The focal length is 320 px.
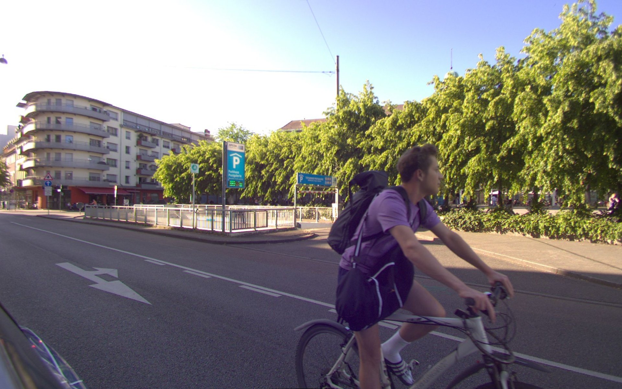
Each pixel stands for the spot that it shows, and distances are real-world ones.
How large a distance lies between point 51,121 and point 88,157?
7.01 m

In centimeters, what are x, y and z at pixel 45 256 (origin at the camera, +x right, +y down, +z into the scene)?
(-707, 166, 877)

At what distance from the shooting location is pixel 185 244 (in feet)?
39.3

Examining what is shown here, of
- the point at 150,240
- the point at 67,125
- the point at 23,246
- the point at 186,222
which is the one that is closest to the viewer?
the point at 23,246

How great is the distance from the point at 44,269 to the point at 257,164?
22731 millimetres

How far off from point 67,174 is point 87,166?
3.25 m

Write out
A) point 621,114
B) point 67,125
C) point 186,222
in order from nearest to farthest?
point 621,114, point 186,222, point 67,125

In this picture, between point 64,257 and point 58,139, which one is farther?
point 58,139

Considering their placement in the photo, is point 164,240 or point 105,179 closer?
point 164,240

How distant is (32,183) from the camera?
50.3 meters

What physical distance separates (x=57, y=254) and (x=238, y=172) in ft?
23.9

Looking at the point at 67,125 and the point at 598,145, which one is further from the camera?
the point at 67,125

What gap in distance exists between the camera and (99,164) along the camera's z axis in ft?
180

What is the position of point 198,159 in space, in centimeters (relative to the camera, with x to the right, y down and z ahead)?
(-1145, -356, 3440)

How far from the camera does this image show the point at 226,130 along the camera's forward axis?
2242 inches

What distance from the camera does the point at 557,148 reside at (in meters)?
10.7

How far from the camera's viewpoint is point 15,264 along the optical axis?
7772 millimetres

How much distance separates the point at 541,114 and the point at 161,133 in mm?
72710

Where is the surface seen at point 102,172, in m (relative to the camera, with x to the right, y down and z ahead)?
(-35.83, -3.52, 56.80)

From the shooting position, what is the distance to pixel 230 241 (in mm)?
12379

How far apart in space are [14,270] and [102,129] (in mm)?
59529

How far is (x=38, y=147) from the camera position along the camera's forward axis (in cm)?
5014

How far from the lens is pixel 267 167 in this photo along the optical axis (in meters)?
28.3
